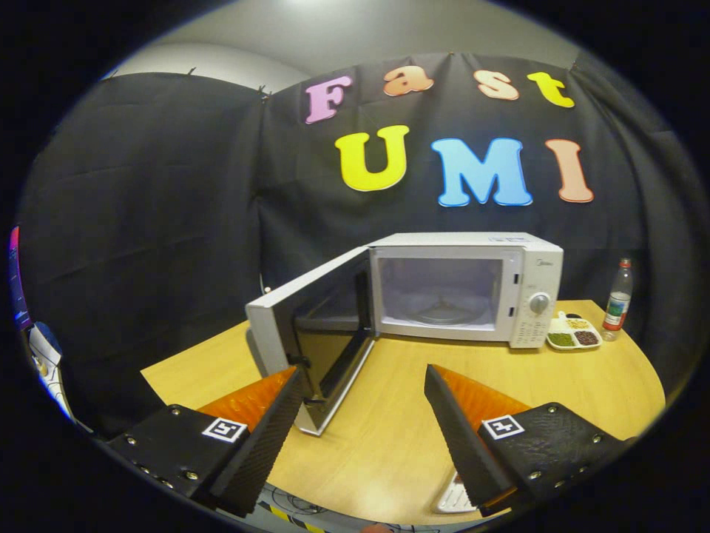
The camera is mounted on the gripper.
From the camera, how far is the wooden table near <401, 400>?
I'd say 32.6 centimeters.
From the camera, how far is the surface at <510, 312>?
I'd say 39.0 centimeters.
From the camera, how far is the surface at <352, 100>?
I'd say 85.3 centimeters.
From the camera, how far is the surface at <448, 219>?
I'd say 80.3 centimeters.
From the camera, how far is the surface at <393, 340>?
I'd say 51.6 centimeters.
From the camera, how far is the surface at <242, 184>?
I'd say 98.7 centimeters.
